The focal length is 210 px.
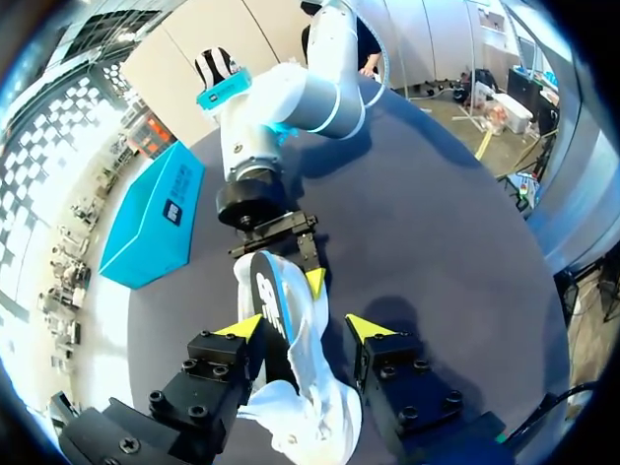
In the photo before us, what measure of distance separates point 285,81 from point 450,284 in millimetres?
344

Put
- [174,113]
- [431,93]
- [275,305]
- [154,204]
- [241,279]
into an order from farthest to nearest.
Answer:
[174,113], [431,93], [154,204], [241,279], [275,305]

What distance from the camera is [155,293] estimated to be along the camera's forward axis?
1.342 ft

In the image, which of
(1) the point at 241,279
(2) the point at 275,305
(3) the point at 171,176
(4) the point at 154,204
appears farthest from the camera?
(3) the point at 171,176

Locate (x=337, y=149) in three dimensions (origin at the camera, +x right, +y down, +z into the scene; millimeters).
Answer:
(59, -177, 416)

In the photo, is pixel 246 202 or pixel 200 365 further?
pixel 246 202

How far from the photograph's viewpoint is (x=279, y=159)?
0.963 ft

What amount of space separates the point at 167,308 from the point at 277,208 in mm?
370

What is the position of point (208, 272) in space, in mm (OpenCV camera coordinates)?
(-201, 79, 374)

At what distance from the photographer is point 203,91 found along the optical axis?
3.909 ft

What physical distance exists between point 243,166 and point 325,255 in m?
0.175

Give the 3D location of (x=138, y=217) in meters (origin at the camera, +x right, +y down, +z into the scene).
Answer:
(-0.611, -0.059, 0.558)

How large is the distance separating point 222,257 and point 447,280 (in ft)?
1.263

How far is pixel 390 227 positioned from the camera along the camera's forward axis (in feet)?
0.960

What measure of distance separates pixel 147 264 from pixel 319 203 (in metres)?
0.413

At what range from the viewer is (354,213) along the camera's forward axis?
1.069ft

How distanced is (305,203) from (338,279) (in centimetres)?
15.5

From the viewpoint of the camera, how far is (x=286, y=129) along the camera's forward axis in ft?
1.077

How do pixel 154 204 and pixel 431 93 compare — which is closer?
pixel 154 204

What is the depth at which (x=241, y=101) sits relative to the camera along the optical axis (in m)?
0.305

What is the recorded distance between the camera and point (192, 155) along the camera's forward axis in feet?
1.810

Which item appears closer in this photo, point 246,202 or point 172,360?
point 246,202

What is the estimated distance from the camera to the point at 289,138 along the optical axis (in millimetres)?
503
